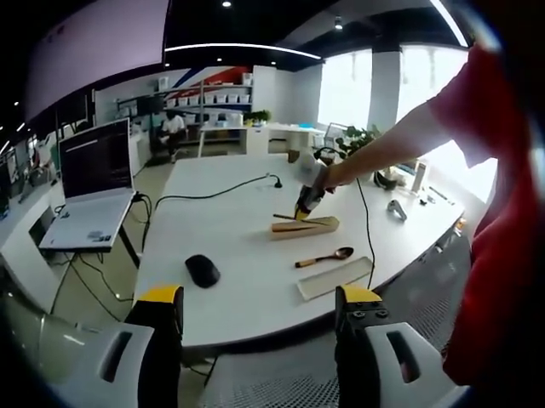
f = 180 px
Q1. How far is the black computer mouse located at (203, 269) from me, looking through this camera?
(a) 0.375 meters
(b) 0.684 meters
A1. (a)

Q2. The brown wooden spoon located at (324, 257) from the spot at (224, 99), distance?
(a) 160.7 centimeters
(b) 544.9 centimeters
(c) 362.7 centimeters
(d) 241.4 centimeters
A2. (b)

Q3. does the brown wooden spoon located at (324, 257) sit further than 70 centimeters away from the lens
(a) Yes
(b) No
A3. (b)

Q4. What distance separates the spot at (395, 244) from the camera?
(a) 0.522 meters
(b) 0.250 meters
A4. (a)

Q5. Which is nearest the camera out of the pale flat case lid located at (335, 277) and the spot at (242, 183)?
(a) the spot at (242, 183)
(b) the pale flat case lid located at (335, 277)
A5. (b)

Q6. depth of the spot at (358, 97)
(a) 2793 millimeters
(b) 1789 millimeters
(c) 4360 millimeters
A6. (a)

